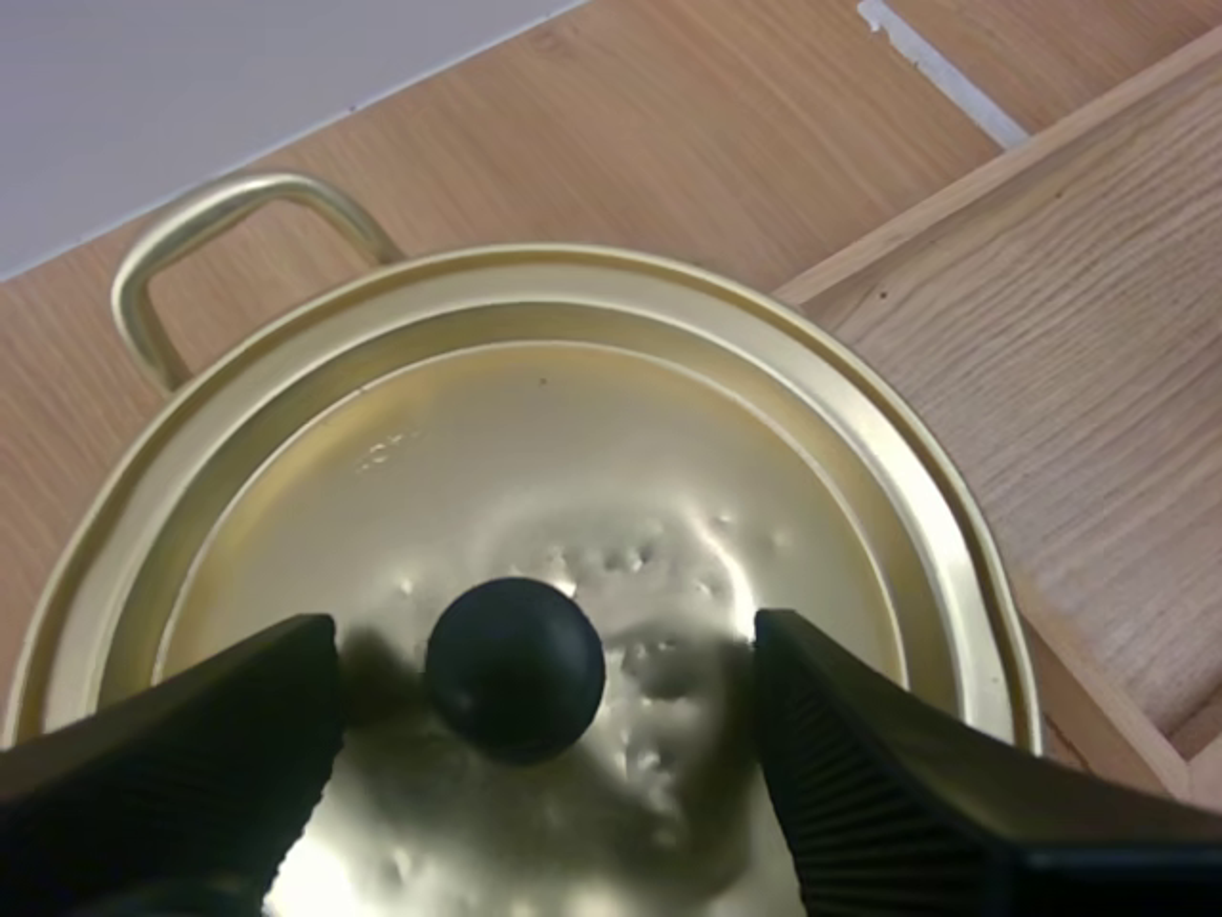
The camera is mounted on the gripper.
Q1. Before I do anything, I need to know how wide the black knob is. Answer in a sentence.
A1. The true width of the black knob is 2.6 centimetres.

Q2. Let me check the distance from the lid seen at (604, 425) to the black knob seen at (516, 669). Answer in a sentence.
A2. The vector from the lid seen at (604, 425) to the black knob seen at (516, 669) has a length of 5.8 centimetres.

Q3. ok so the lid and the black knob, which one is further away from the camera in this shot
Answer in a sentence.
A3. Given the lid and the black knob, the farther one from the lens is the lid.

